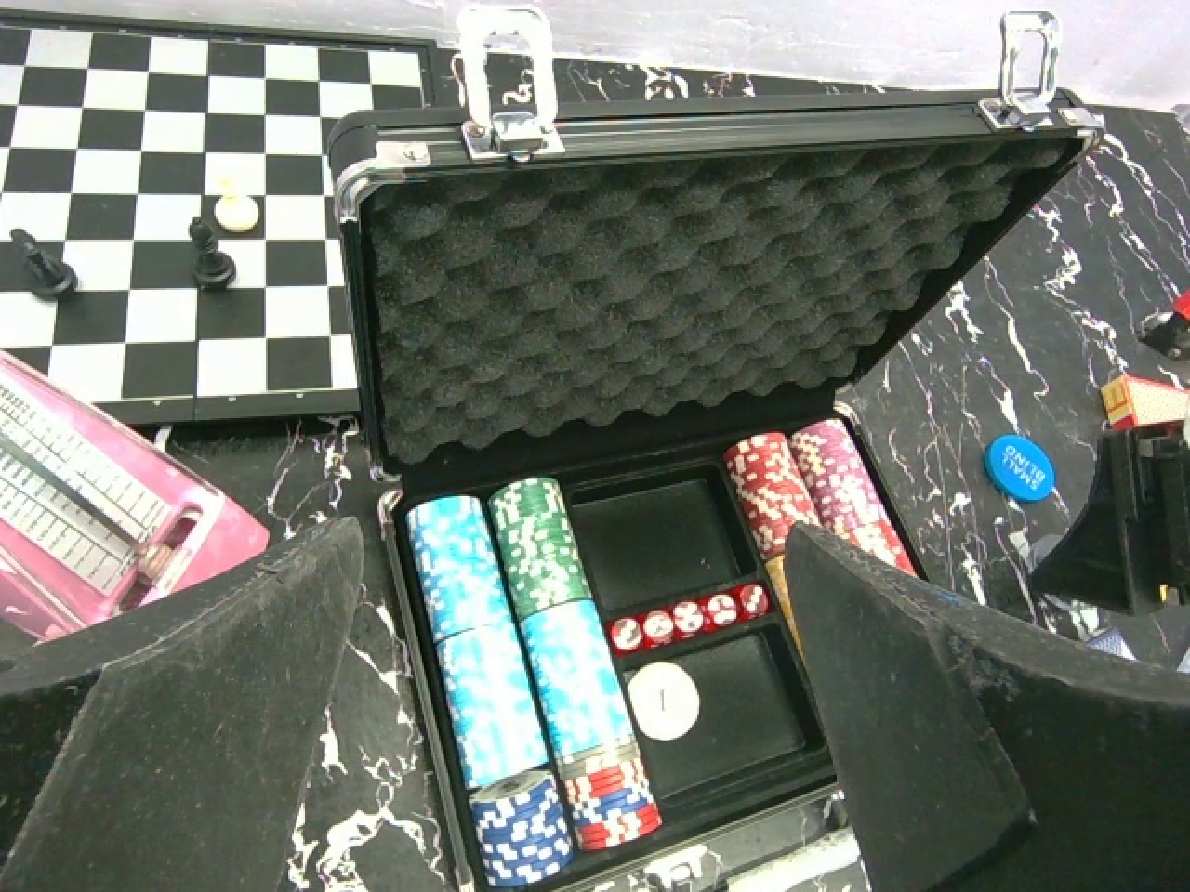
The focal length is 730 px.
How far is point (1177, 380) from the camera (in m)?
0.59
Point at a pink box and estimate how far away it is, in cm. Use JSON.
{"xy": [92, 502], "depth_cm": 26.6}
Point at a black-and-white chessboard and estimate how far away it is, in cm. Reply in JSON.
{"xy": [166, 207], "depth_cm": 43.8}
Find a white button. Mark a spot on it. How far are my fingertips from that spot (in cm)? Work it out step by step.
Where the fingertips would meet: pixel (572, 541), depth ≈ 14.9 cm
White button: pixel (666, 701), depth ≈ 38.5 cm
Forward = object depth - fingertip depth = 38.5 - 14.9 = 23.6 cm
Right of the fingertips ≈ 4.7 cm
Down from the fingertips ≈ 11.4 cm
Total distance = sqrt(forward^2 + right^2 + down^2) = sqrt(23.6^2 + 4.7^2 + 11.4^2) = 26.6 cm
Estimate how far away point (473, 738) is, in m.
0.33
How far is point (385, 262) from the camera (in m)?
0.24
